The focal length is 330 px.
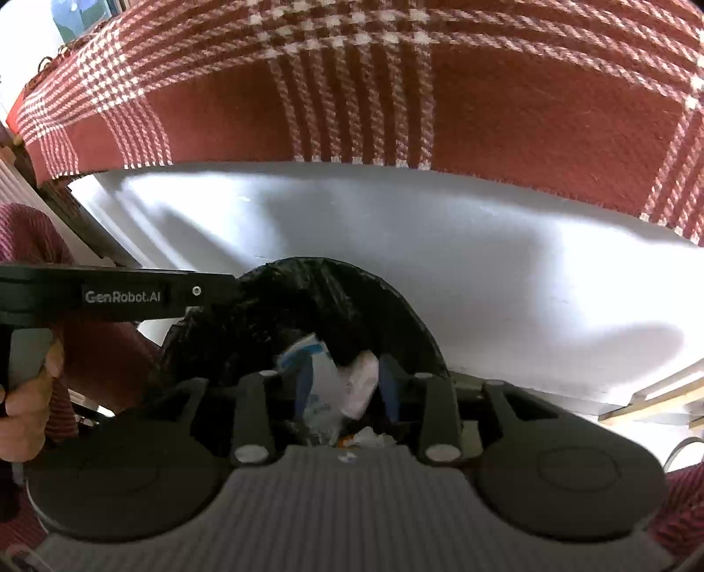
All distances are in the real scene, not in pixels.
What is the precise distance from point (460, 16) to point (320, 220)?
0.258 meters

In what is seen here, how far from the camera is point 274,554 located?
3.3 cm

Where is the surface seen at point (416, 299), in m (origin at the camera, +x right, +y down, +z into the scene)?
(0.082, 0.022, 0.396)

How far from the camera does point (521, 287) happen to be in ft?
0.982

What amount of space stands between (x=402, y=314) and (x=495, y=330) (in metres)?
0.188

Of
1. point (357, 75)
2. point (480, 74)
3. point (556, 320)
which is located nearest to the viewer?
point (480, 74)

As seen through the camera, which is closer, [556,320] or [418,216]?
[418,216]

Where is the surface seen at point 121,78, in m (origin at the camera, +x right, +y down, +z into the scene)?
(-0.177, -0.158, 0.172)

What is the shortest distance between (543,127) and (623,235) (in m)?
0.155

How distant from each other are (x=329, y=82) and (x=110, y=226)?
2.564 feet

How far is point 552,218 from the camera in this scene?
0.712ft

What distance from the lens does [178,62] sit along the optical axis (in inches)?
6.01

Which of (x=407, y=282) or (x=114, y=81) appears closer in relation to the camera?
(x=114, y=81)

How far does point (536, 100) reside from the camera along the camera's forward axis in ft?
0.354

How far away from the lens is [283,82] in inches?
5.94

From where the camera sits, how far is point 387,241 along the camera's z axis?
12.72 inches

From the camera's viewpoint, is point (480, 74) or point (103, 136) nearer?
point (480, 74)

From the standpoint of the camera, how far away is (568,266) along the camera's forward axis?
248 mm

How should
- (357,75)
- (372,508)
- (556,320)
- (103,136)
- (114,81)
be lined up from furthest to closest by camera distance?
(556,320)
(103,136)
(114,81)
(357,75)
(372,508)

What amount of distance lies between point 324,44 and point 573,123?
11.9 cm

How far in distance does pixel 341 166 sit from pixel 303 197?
68mm

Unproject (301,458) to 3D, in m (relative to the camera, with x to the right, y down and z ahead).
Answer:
(-0.009, 0.033, 0.055)

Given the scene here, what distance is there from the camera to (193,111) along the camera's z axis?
0.614 ft
